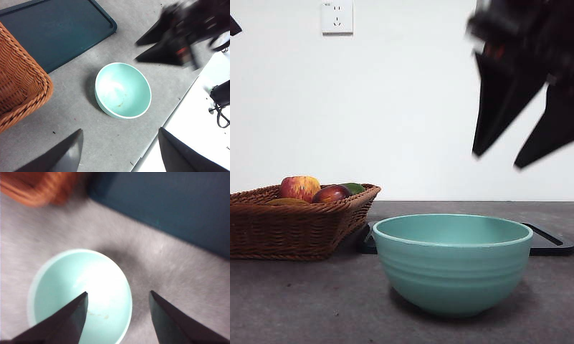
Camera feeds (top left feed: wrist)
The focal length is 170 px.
Q: remaining fingertip advance to the basket near 15,87?
[A] 18 centimeters [B] 39 centimeters
A: A
Q: What's the lateral misalignment of the basket near 15,87 relative to the jaws?
[A] right 18 centimeters [B] left 18 centimeters
A: B
